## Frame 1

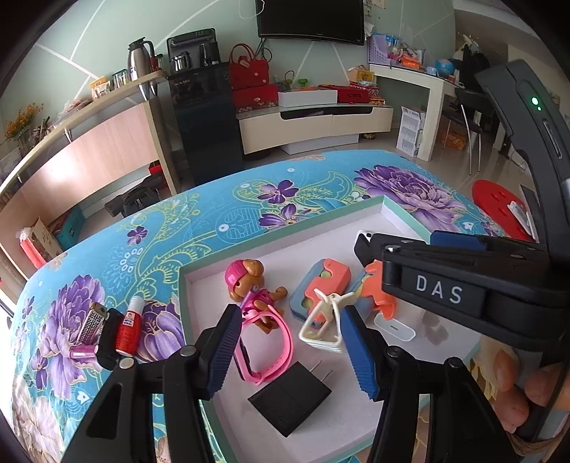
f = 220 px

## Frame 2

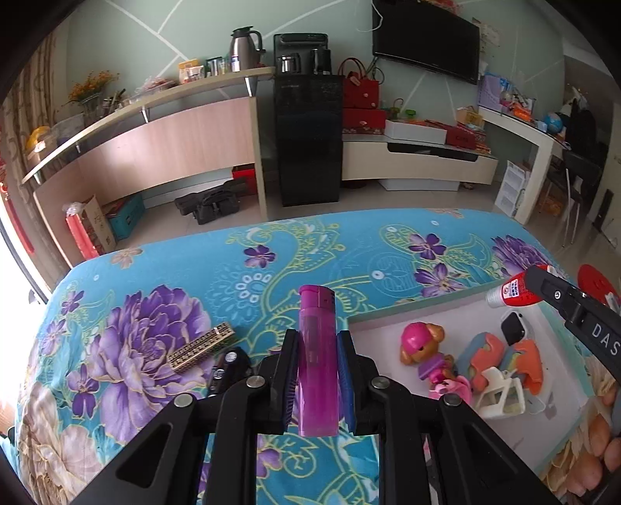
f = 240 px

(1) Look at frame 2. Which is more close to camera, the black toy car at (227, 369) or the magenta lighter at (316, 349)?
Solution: The magenta lighter.
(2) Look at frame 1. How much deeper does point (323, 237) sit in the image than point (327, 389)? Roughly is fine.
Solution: Something like 138mm.
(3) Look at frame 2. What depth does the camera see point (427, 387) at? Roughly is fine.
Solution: It's 191mm away.
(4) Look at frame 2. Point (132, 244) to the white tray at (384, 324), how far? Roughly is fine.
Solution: That's roughly 1419mm.
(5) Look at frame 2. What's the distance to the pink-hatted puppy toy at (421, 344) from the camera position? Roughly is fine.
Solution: Approximately 191mm.
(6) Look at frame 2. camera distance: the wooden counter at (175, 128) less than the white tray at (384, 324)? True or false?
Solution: false
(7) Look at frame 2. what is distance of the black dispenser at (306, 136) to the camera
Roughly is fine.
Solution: The camera is 1017mm from the black dispenser at (306, 136).
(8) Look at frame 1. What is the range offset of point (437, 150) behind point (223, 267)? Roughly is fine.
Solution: 1399mm more distance.
